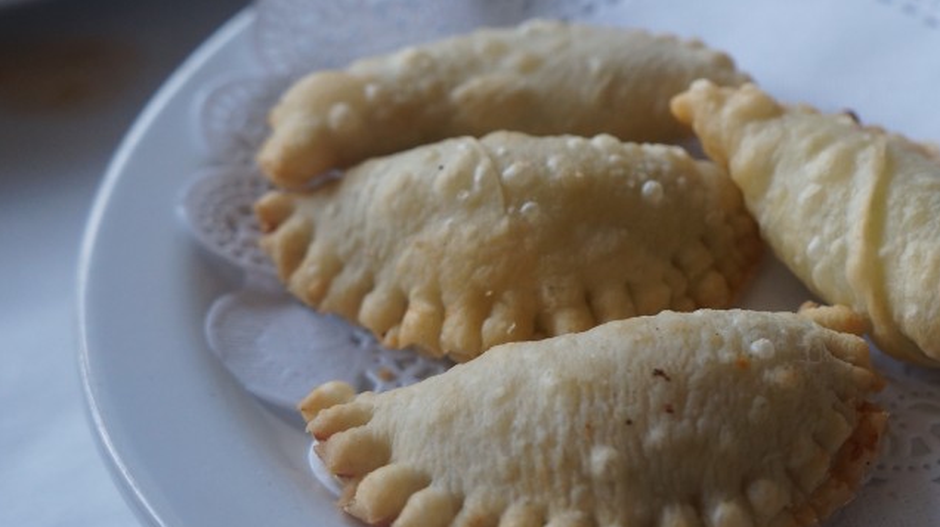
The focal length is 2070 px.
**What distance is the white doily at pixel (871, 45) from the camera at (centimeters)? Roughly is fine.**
34

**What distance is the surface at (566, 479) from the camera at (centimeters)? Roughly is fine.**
26

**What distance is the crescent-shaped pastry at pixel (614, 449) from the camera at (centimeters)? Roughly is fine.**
26

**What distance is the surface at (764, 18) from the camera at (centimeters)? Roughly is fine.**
35

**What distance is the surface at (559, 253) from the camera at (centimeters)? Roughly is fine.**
29

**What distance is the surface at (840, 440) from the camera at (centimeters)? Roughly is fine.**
27

